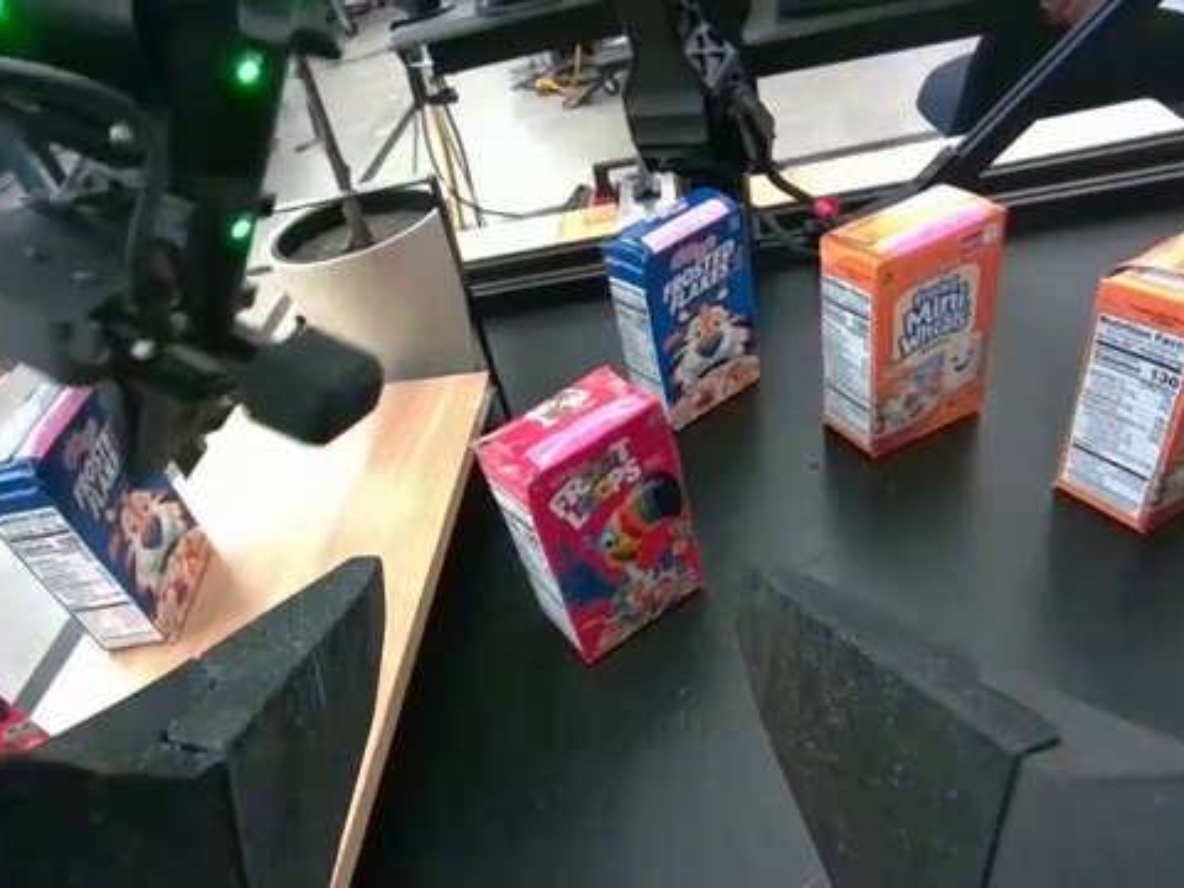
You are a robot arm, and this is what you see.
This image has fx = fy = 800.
The real-world width of the blue cereal box @ 677,255 is close to 3.2 inches.
The breadth of the orange box @ 913,257 is about 3.2 inches.
Based on the photo, the length of the orange box @ 913,257 is estimated at 5.0 inches.
The length of the blue cereal box @ 677,255 is about 5.0 inches.
From where the picture was taken, the orange box @ 913,257 is about 14.5 inches away.
